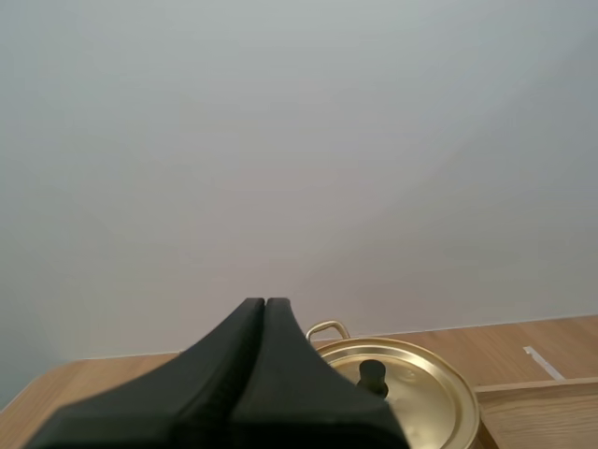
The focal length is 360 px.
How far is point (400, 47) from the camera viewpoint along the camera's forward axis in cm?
42.4

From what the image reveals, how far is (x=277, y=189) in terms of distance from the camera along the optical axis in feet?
1.522

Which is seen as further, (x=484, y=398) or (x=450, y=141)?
(x=450, y=141)

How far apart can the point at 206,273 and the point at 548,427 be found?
1.364 feet

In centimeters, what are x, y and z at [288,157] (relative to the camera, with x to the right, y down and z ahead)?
(-2.2, -8.1, 45.3)

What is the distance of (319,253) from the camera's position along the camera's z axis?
49.1cm

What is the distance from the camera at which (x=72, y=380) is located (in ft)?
1.577

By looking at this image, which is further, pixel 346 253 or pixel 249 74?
pixel 346 253

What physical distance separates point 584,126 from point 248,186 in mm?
436

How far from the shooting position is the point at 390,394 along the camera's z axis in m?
0.316

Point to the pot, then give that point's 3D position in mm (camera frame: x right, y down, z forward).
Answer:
[416, 393], at (98, 151, 318)

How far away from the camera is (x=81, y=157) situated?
44.2 centimetres

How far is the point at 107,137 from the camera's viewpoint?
43.6 centimetres

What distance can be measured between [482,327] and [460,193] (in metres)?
0.207

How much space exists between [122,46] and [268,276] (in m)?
0.329

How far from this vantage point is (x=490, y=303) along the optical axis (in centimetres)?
52.5

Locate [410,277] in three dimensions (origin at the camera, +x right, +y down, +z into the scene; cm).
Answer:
(14.7, 7.7, 50.8)
